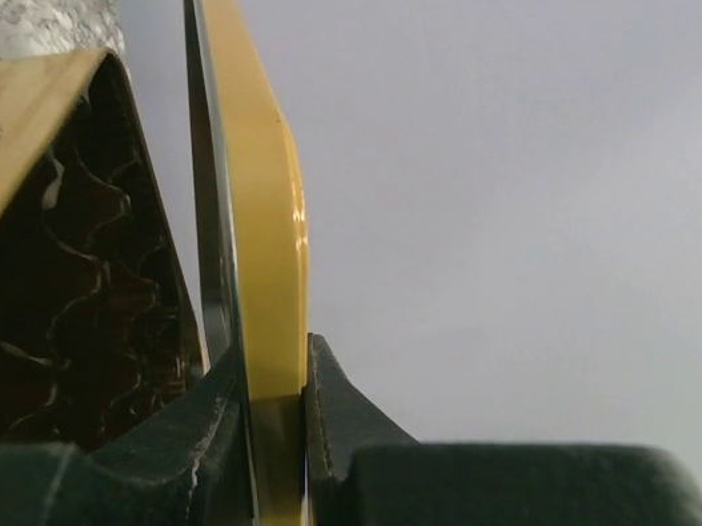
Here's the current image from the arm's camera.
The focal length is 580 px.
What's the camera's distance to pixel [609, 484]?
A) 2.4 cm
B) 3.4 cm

B

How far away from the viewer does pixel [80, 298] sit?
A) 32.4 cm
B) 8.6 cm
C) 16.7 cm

C

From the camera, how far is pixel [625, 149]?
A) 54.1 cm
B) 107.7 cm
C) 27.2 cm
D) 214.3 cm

A

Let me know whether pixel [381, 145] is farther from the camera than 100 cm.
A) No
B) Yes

A

